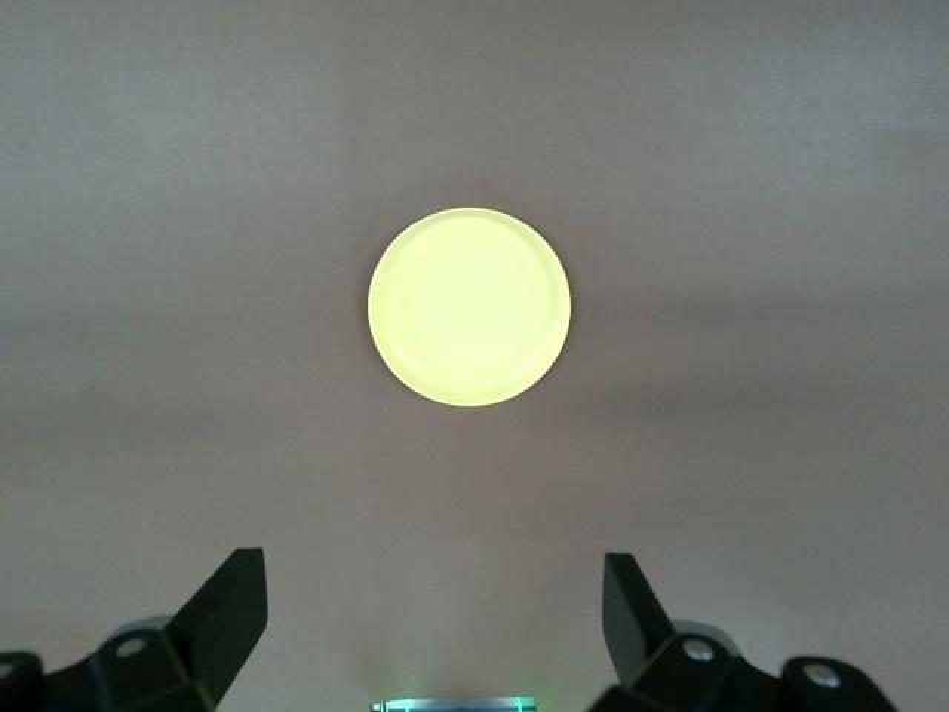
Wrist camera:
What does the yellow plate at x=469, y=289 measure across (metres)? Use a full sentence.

The estimated width of the yellow plate at x=469, y=289 is 0.186 metres.

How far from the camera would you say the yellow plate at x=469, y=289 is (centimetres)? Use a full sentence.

In this image, the depth of the yellow plate at x=469, y=289 is roughly 53.6 centimetres.

